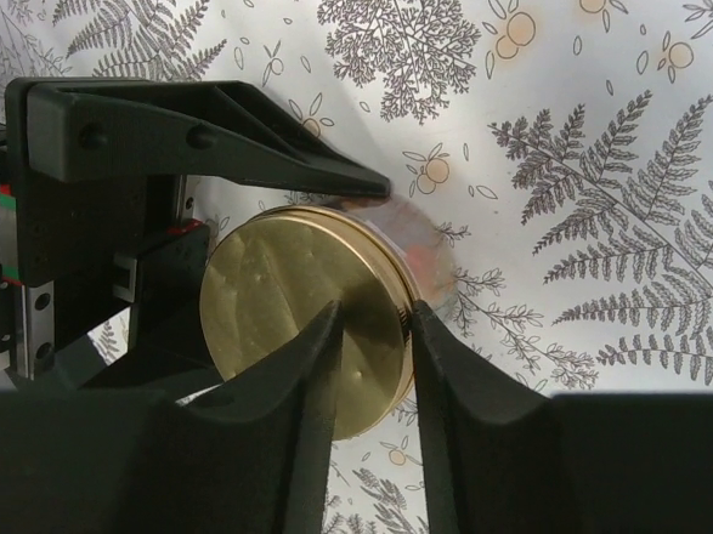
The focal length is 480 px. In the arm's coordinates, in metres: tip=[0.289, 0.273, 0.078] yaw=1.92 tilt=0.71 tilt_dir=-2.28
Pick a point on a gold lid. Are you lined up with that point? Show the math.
Gold lid: at (295, 260)
Where the gripper would land if lowered straight down: (376, 309)
Offset right in the image ≈ -0.027 m
Offset up in the image ≈ 0.014 m
Image right, in the arm's axes = (cos(yaw), sin(yaw)) = (cos(1.92), sin(1.92)) = (-0.342, 0.940)
Image up, in the arm's axes = (-sin(yaw), cos(yaw)) = (-0.940, -0.342)
Move = offset right × image right + offset up × image up = -0.027 × (-0.342, 0.940) + 0.014 × (-0.940, -0.342) = (-0.004, -0.030) m
New position = tip + move = (0.289, 0.273) + (-0.004, -0.030) = (0.285, 0.243) m
Length of the move = √((-0.004)² + (-0.030)²) = 0.030 m
Lined up (within 0.02 m)? 0.030 ≥ 0.02, so no
